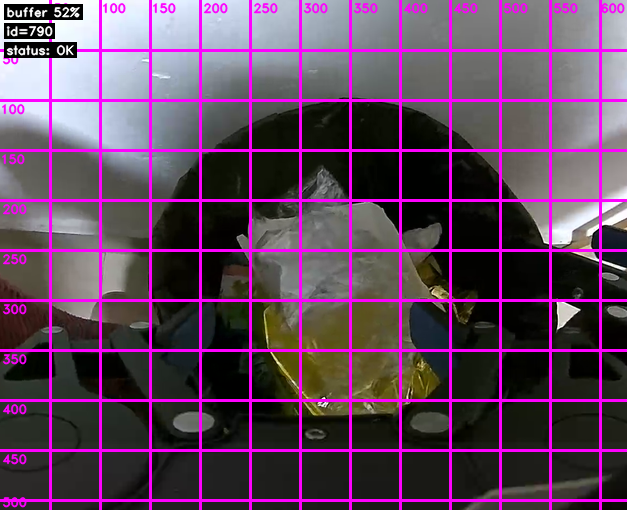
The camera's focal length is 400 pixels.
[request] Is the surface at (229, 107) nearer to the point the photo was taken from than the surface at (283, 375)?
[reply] No.
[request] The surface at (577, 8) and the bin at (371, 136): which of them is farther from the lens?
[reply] bin at (371, 136)
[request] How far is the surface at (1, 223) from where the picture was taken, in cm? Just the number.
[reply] 53.2
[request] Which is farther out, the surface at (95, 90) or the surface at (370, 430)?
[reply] surface at (95, 90)
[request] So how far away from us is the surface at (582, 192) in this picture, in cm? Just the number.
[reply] 46.5
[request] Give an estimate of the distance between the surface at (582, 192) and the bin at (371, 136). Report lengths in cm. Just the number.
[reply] 35.3
